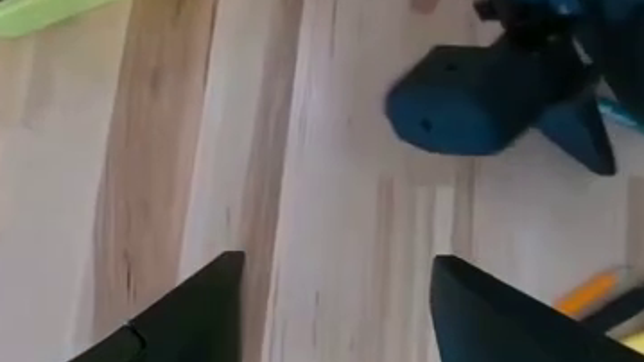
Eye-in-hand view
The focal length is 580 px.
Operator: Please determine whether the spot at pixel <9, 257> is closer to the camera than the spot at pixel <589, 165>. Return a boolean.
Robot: true
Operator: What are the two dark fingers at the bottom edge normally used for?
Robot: They are gripper fingers, used for grasping and holding objects.
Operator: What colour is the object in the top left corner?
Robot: It is light green.
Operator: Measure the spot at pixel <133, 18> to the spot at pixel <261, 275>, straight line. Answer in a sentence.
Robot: The distance is about 14.7 centimeters.
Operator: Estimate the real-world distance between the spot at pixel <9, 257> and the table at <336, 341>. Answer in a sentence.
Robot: They're about 16.0 centimeters apart.
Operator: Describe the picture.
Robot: A blurry view from above shows a striped wooden surface with a dark blue object at the upper right, part of a green object at the top left, some slim orange, black and yellow items at the lower right, and two dark gripper fingers at the bottom.
